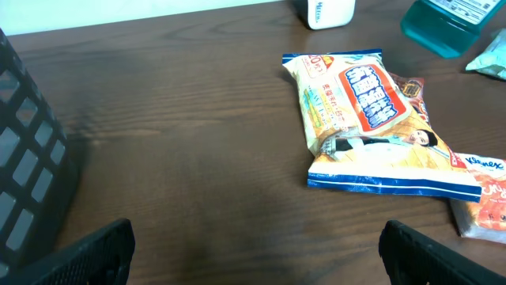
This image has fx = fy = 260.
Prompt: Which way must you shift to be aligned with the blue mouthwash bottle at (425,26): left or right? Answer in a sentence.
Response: The lateral correction needed for the blue mouthwash bottle at (425,26) is to the right.

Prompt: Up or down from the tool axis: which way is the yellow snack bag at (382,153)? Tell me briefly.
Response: Go down.

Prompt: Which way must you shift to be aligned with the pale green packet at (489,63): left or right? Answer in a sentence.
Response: The lateral correction needed for the pale green packet at (489,63) is to the right.

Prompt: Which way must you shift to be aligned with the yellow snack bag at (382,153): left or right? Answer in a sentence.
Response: The lateral correction needed for the yellow snack bag at (382,153) is to the right.

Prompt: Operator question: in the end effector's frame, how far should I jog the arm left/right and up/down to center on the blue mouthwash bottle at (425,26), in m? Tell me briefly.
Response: Go 0.153 metres right and 0.066 metres up.

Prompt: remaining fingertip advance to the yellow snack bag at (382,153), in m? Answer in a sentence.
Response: Along where the gripper points, the separation between its tips and the yellow snack bag at (382,153) is 0.113 metres.

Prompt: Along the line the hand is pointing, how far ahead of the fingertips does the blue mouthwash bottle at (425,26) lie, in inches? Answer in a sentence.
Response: The along-axis distance from the fingertips to the blue mouthwash bottle at (425,26) works out to 7.1 inches.

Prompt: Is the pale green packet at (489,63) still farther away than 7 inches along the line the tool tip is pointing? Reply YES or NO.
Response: YES.

